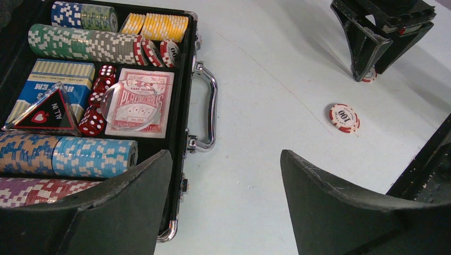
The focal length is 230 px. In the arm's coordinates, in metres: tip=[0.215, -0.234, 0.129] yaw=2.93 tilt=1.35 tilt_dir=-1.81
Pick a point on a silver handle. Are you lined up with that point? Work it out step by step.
Silver handle: at (196, 146)
Where the gripper would land if lowered vertically: (212, 192)
Error right in the picture: about -0.020 m
Error up in the picture: about 0.048 m
Picture right, in the arm's axes = (cos(yaw), sin(yaw)) = (cos(2.93), sin(2.93)) = (-0.978, 0.210)
Picture up, in the arm's axes = (-sin(yaw), cos(yaw)) = (-0.210, -0.978)
Move = error right * picture right + error up * picture up = -0.020 * (-0.978, 0.210) + 0.048 * (-0.210, -0.978) = (0.009, -0.051) m
New position = tip + move = (0.215, -0.234) + (0.009, -0.051) = (0.224, -0.285) m
Distance to move = sqrt(0.009^2 + (-0.051)^2) = 0.052 m
Lined up (within 0.02 m)? 0.052 >= 0.02, so no
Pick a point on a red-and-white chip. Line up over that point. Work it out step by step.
Red-and-white chip: at (169, 50)
Where the gripper would land if lowered vertically: (212, 192)
Error right in the picture: about -0.060 m
Error up in the picture: about 0.167 m
Picture right, in the arm's axes = (cos(yaw), sin(yaw)) = (cos(2.93), sin(2.93)) = (-0.978, 0.210)
Picture up, in the arm's axes = (-sin(yaw), cos(yaw)) = (-0.210, -0.978)
Move = error right * picture right + error up * picture up = -0.060 * (-0.978, 0.210) + 0.167 * (-0.210, -0.978) = (0.024, -0.176) m
New position = tip + move = (0.215, -0.234) + (0.024, -0.176) = (0.239, -0.410) m
Distance to move = sqrt(0.024^2 + (-0.176)^2) = 0.178 m
Lined up before moving (within 0.02 m)? 0.178 >= 0.02, so no
